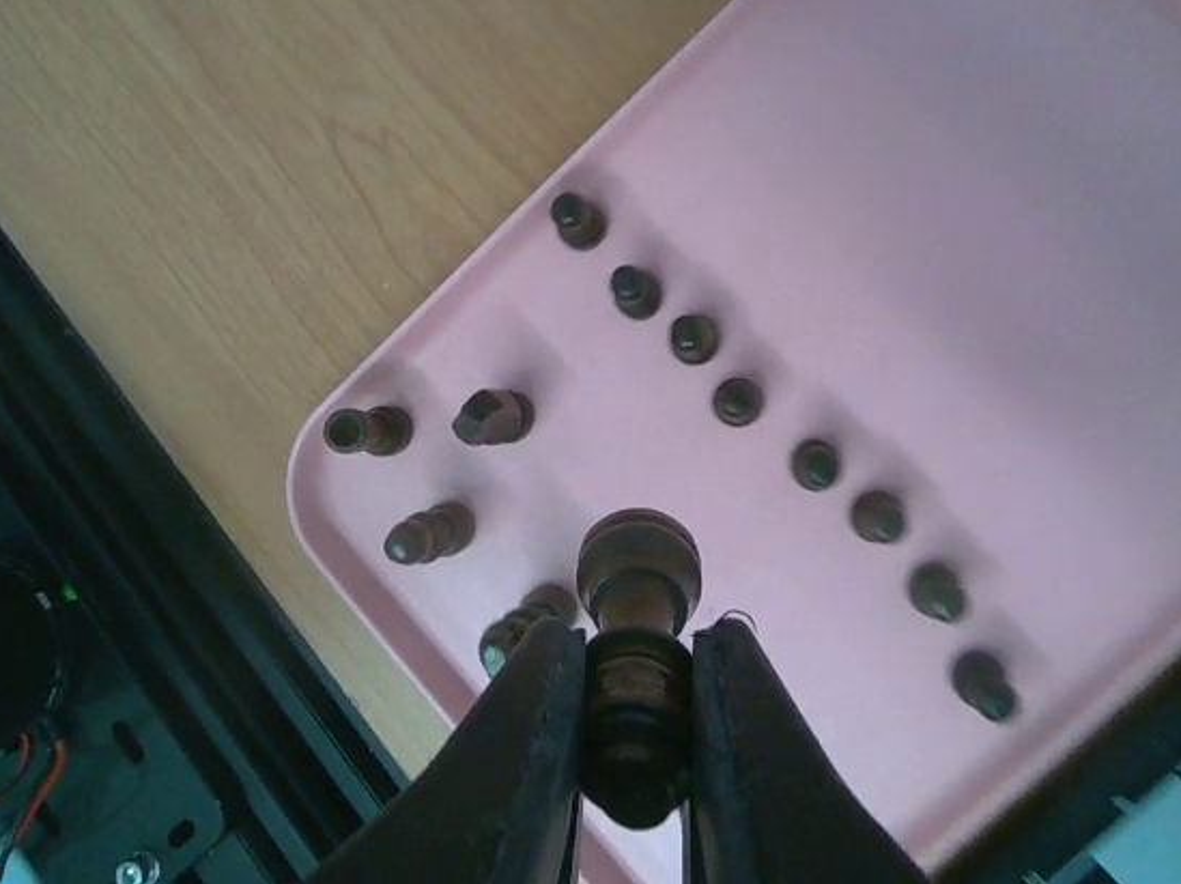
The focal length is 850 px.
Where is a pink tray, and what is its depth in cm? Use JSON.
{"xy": [979, 181], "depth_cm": 25.5}
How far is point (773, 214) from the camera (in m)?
0.263
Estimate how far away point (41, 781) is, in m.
0.279
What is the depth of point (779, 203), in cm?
26.3
